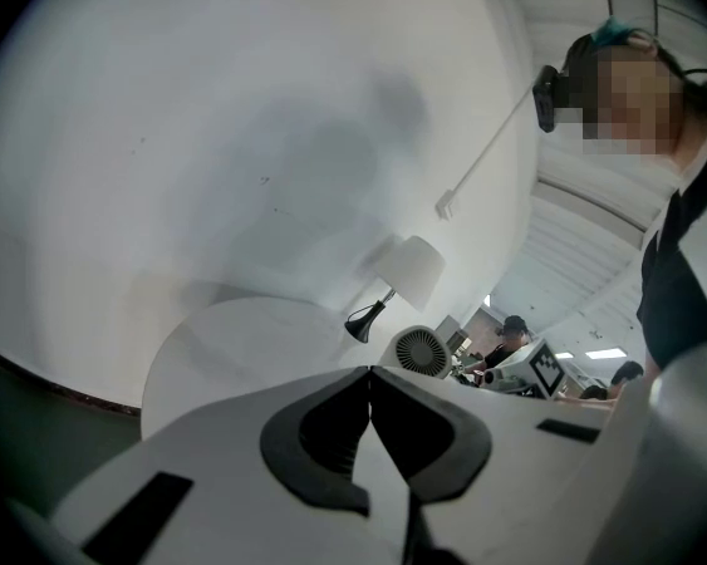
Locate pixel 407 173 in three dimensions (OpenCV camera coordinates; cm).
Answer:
(16.3, -33.6, 51.7)

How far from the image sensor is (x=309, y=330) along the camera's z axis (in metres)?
0.458

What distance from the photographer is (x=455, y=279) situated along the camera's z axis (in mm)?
1131

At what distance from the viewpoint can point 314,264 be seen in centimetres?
53.1

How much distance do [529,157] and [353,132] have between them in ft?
4.965

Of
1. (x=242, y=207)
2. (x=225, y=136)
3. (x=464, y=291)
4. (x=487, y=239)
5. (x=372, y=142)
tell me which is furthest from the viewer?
(x=464, y=291)

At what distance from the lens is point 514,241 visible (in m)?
1.579

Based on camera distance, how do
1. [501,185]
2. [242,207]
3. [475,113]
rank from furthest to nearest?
[501,185] → [475,113] → [242,207]

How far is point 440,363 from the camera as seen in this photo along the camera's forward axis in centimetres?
18.3

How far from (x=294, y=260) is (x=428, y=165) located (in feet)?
1.726

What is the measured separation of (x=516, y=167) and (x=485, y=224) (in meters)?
0.485

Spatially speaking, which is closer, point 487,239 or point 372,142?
point 372,142

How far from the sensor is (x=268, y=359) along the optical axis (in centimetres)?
28.6

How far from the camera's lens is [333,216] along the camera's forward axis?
0.482 meters

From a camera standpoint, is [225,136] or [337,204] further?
[337,204]

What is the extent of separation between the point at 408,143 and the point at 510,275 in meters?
3.736

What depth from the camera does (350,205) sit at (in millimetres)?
488

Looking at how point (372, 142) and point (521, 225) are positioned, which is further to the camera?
point (521, 225)

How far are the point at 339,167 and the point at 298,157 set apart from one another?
0.104 m

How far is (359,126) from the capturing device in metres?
0.374

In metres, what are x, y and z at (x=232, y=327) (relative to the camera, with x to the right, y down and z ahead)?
(-0.200, 0.074, 0.287)

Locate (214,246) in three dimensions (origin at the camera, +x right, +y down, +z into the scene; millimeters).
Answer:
(-305, -75, 364)

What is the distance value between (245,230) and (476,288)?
5.888ft
